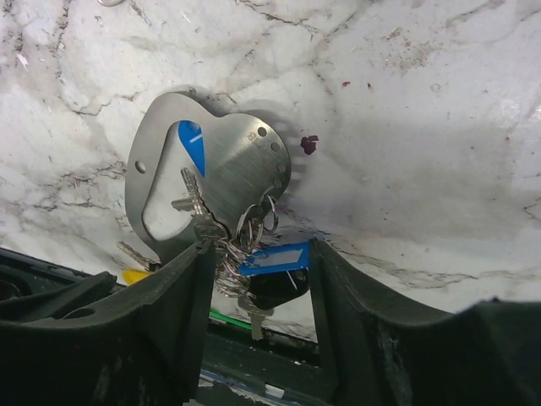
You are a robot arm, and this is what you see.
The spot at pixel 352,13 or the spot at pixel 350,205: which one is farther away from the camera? the spot at pixel 350,205
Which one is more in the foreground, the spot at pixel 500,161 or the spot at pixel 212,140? the spot at pixel 500,161
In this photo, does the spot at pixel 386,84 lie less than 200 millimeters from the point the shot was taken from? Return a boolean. true
